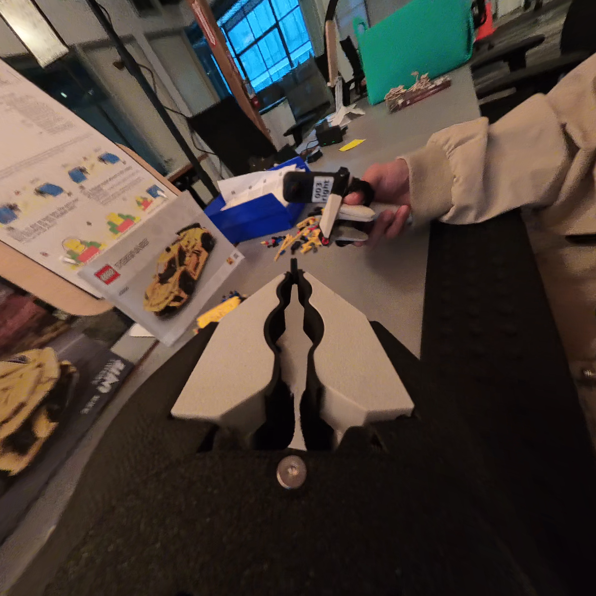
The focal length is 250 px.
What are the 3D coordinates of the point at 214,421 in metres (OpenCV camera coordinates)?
(-0.021, 0.031, 0.063)

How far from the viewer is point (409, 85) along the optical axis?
1077 millimetres

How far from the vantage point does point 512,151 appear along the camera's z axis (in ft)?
0.948

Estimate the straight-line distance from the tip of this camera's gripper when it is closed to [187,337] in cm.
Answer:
40.0

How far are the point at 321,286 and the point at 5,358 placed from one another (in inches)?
19.14

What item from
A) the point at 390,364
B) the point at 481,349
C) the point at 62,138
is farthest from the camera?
the point at 62,138

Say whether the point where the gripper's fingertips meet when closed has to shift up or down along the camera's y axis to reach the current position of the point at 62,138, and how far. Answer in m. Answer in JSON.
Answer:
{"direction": "up", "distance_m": 0.286}

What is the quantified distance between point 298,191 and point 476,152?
227 millimetres

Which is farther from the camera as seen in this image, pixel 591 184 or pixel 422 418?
pixel 591 184

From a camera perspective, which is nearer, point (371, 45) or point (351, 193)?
point (351, 193)

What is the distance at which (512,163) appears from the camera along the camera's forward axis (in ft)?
0.953

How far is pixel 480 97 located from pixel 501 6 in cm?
560.7

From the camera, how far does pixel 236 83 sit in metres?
3.727

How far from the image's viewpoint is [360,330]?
0.301 ft

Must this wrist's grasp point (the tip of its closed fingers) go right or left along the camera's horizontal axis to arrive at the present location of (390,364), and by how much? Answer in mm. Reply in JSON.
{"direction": "right", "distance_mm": 29}

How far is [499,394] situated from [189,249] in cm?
53.9

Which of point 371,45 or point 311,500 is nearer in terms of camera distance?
point 311,500

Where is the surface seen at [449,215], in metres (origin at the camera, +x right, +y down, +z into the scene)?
(0.201, -0.109, 0.331)

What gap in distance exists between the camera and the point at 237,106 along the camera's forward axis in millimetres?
1547

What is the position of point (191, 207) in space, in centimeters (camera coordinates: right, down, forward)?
(-23.1, -19.6, 54.1)

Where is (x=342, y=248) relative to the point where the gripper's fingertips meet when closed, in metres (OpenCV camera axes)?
(0.082, -0.078, 0.310)

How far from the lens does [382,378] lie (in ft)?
0.242

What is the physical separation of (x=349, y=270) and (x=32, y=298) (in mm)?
556

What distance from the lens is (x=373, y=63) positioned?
3.560ft

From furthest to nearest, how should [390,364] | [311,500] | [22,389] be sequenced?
1. [22,389]
2. [390,364]
3. [311,500]

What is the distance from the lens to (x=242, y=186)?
0.754 m
